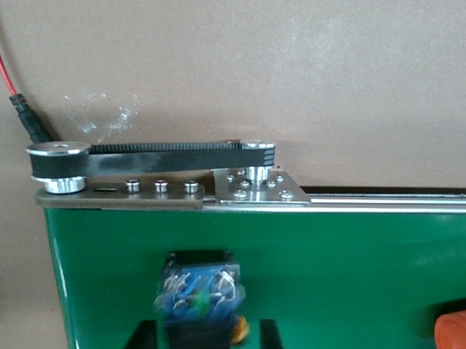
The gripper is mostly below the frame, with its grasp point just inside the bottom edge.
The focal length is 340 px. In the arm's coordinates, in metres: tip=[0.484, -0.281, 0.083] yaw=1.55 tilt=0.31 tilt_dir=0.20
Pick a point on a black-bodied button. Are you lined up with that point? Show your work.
Black-bodied button: pixel (201, 297)
Spot straight below the gripper: (208, 337)
Error right in the image ≈ -0.002 m
Error up in the image ≈ 0.021 m
Image right, in the arm's axes = (cos(yaw), sin(yaw)) = (cos(1.55), sin(1.55)) = (0.021, 1.000)
Image up, in the arm's axes = (-sin(yaw), cos(yaw)) = (-1.000, 0.021)
Move = error right × image right + error up × image up = -0.002 × (0.021, 1.000) + 0.021 × (-1.000, 0.021) = (-0.021, -0.002) m
Goal = tip + move = (0.484, -0.281) + (-0.021, -0.002) = (0.463, -0.283) m
Length of the move = √((-0.021)² + (-0.002)²) = 0.021 m
Lined up (within 0.02 m)? 0.021 ≥ 0.02, so no
